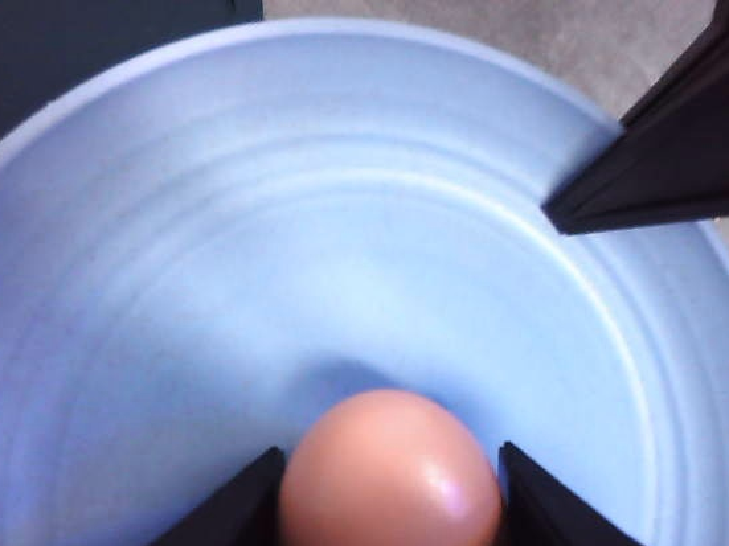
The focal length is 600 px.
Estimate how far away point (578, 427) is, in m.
0.15
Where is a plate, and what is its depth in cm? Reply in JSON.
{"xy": [275, 218], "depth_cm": 13.3}
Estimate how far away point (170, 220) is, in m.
0.12
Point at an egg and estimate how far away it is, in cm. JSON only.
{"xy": [393, 542], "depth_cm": 9.3}
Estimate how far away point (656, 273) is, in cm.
14.5
